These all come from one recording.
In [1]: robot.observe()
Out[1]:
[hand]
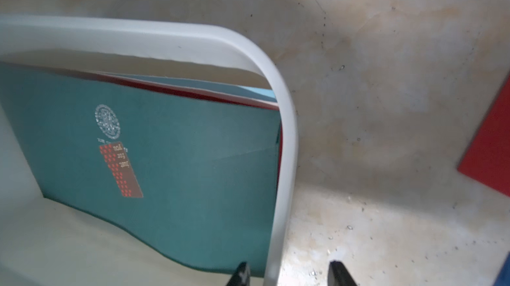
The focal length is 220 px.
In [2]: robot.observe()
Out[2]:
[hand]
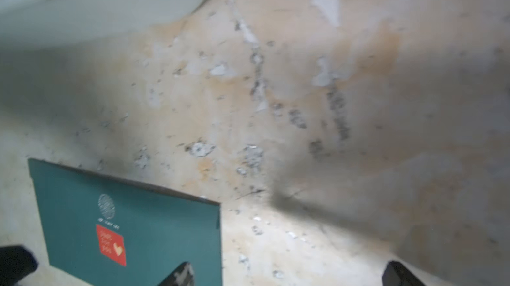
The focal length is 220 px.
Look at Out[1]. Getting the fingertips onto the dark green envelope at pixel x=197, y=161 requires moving 5.0 centimeters to the left, 2.5 centimeters up and 4.8 centimeters forward.
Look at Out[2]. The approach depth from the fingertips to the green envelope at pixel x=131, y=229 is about 6.6 centimeters.
